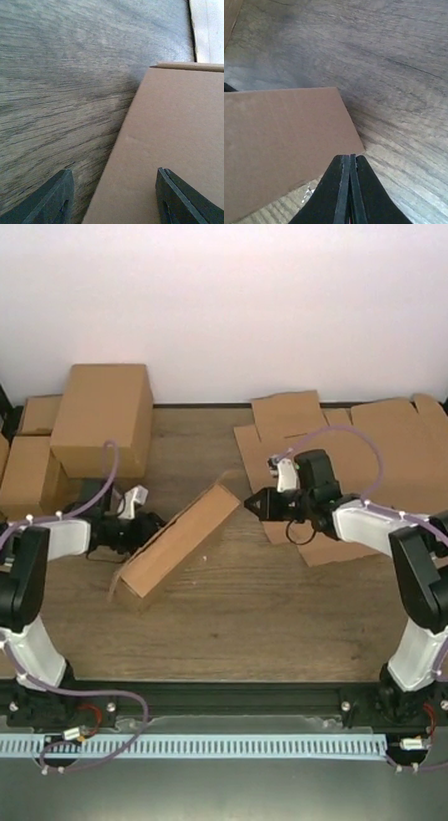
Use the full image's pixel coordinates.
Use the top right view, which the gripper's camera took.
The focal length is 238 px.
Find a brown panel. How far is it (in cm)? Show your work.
Pixel: (243, 144)
Edge pixels: (258, 91), (258, 209)
Apparent size = 209 − 91 = 118 px
Actual size ≈ 6.6 cm
Distance from the camera = focal length × actual size / apparent size = 238 × 6.6 / 118 = 13.3 cm
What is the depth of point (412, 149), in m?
0.172
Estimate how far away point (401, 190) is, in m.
0.170
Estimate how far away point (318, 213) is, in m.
0.053
